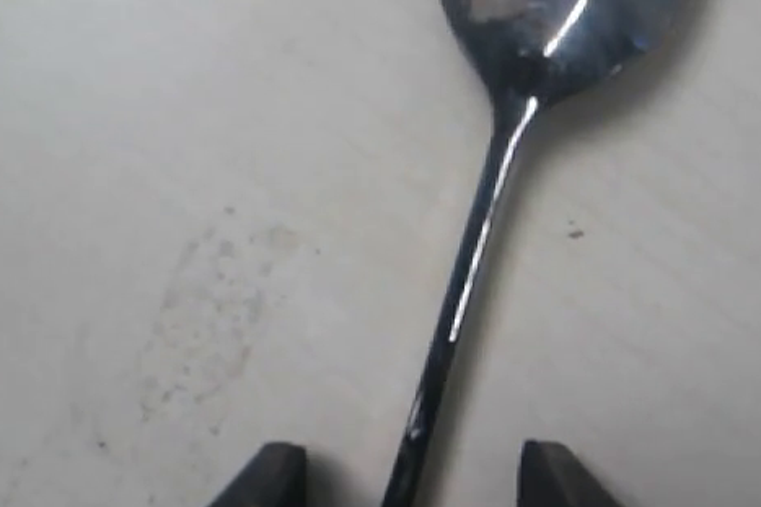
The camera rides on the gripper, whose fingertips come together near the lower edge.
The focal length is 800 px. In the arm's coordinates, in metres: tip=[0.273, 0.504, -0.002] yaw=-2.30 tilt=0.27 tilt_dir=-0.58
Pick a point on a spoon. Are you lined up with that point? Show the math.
Spoon: at (463, 279)
Where the gripper would land: (414, 496)
Gap right in the image ~ 0.007 m
Gap up in the image ~ 0.033 m
Image right, in the arm's axes = (cos(yaw), sin(yaw)) = (cos(-2.30), sin(-2.30)) = (-0.666, -0.746)
Image up, in the arm's axes = (-sin(yaw), cos(yaw)) = (0.746, -0.666)
Move = gap right * image right + gap up * image up = 0.007 * (-0.666, -0.746) + 0.033 * (0.746, -0.666) = (0.020, -0.027) m
New position = tip + move = (0.273, 0.504) + (0.020, -0.027) = (0.293, 0.477) m
Length of the move = sqrt(0.020**2 + (-0.027)**2) = 0.034 m
Lined up (within 0.02 m)? 0.034 >= 0.02, so no
